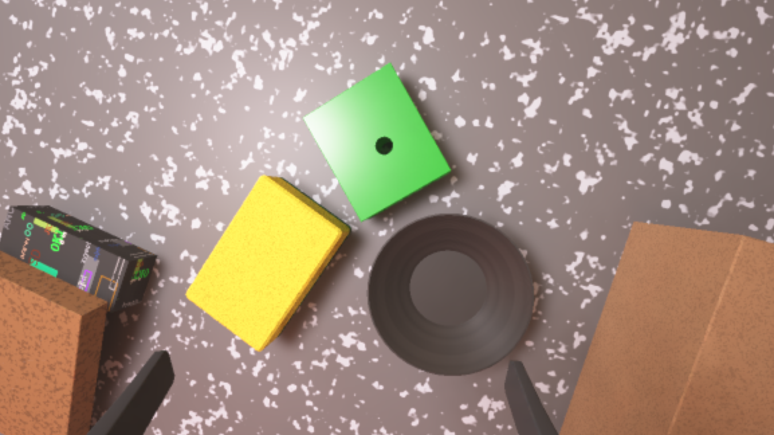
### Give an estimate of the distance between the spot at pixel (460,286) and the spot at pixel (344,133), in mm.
139 mm

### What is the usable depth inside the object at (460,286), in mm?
24 mm

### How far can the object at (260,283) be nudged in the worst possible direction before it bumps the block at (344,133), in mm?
15 mm

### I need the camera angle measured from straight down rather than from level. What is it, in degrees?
8°

